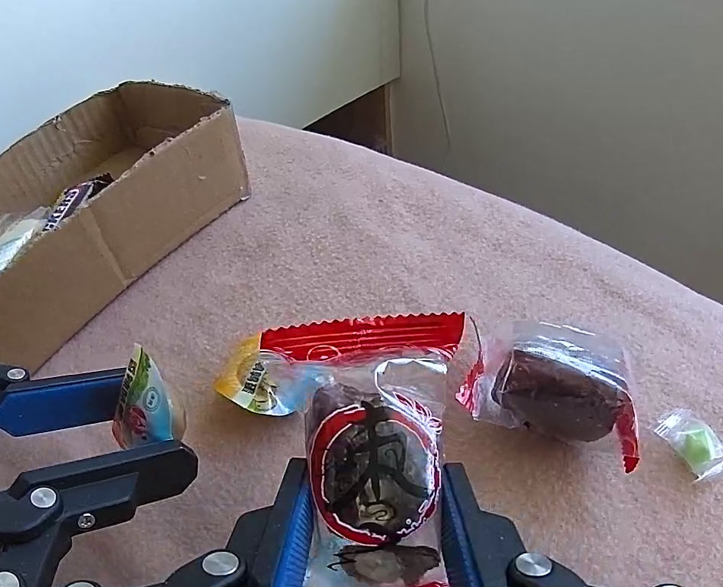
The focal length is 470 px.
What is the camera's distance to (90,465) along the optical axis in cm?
10.0

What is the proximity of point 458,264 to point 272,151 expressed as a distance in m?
0.165

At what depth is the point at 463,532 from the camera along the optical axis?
0.273 feet

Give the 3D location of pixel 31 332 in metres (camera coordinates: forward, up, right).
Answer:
(0.191, -0.014, -0.162)

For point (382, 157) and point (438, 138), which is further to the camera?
point (438, 138)

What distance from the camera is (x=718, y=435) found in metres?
0.154

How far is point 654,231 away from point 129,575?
0.687m

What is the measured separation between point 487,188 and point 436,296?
560 millimetres

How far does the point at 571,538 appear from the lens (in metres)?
0.137

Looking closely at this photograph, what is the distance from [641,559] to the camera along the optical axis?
0.127 meters

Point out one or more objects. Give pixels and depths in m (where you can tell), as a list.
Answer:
- wrapped brown cake (560,393): 0.148 m
- small green candy (695,447): 0.142 m
- yellow pouch (257,385)
- pink cloth (635,300): 0.208 m

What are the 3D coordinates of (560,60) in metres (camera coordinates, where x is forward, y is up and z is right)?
(0.527, 0.313, 0.254)

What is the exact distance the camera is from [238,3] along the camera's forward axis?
1.448 ft

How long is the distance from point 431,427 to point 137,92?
334 millimetres

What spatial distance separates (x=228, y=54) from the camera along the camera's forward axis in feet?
1.538

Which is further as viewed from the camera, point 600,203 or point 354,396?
point 600,203

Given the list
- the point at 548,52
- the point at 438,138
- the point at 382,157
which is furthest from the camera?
the point at 438,138

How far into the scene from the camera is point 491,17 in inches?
21.68
